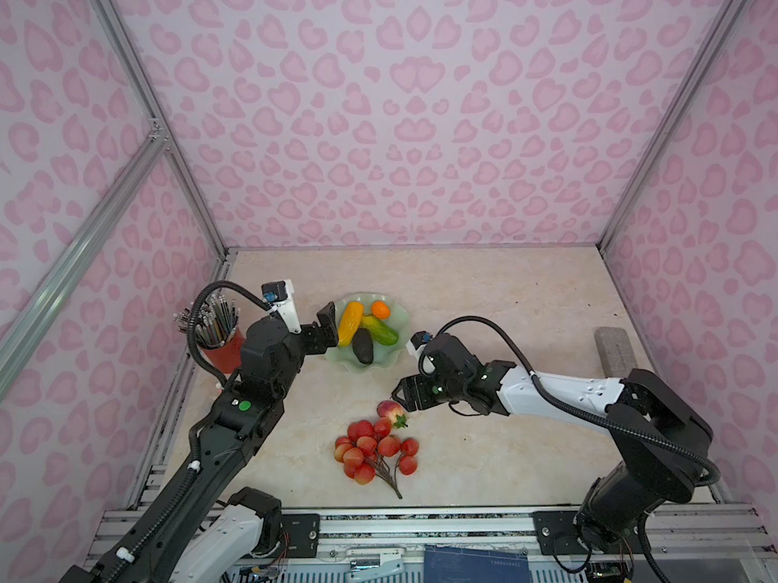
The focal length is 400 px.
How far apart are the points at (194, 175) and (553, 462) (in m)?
1.109
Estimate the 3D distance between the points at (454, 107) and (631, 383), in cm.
71.6
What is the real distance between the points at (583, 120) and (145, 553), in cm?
112.5
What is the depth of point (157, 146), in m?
0.901
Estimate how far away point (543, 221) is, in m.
1.206
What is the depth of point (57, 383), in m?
0.682
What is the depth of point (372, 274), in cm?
117.9
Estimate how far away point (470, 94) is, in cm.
92.4
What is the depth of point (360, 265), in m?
1.194
